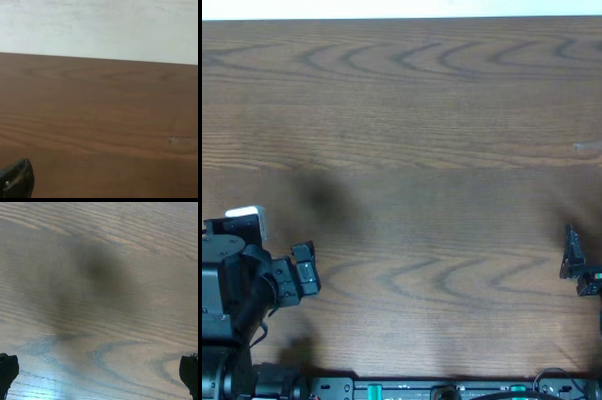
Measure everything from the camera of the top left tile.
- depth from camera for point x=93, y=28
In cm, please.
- About 60.0 centimetres.
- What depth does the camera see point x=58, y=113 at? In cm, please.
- About 42.6 centimetres.
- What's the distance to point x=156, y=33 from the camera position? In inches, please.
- About 22.0 inches.
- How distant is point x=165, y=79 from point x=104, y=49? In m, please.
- About 0.197 metres.
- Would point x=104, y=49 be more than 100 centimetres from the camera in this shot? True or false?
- False.
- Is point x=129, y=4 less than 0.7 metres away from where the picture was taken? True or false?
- True.
